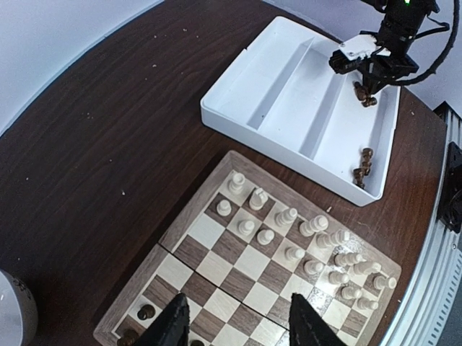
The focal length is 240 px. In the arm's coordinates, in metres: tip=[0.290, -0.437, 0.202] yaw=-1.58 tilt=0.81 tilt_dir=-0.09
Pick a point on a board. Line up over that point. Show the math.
Board: at (238, 281)
Going straight down, the gripper lands at: (226, 286)
Gap right in the picture ~ 0.013 m
Gap up in the picture ~ 0.005 m
Picture right, in the arm's axes = (cos(yaw), sin(yaw)) = (cos(-1.58), sin(-1.58)) = (-0.009, -1.000)
Picture up, in the arm's axes = (-sin(yaw), cos(yaw)) = (1.000, -0.009)
Move = gap right * picture right + gap up * picture up = 0.013 * (-0.009, -1.000) + 0.005 * (1.000, -0.009) = (0.005, -0.013) m
Target = tip + move = (0.290, -0.437) + (0.005, -0.013) = (0.295, -0.450) m
Distance to move = sqrt(0.005**2 + (-0.013)**2) = 0.014 m
Lined up before moving (within 0.02 m)? 0.014 < 0.02, so yes
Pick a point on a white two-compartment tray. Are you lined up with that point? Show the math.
White two-compartment tray: at (279, 101)
Going straight down, the gripper lands at: (226, 286)
Gap right in the picture ~ 0.076 m
Gap up in the picture ~ 0.261 m
Picture right, in the arm's axes = (cos(yaw), sin(yaw)) = (cos(-1.58), sin(-1.58)) = (-0.009, -1.000)
Picture up, in the arm's axes = (-sin(yaw), cos(yaw)) = (1.000, -0.009)
Move = gap right * picture right + gap up * picture up = 0.076 * (-0.009, -1.000) + 0.261 * (1.000, -0.009) = (0.260, -0.078) m
Target = tip + move = (0.290, -0.437) + (0.260, -0.078) = (0.550, -0.515) m
Distance to move = sqrt(0.260**2 + (-0.078)**2) = 0.271 m
Lined up (within 0.02 m)? 0.271 >= 0.02, so no
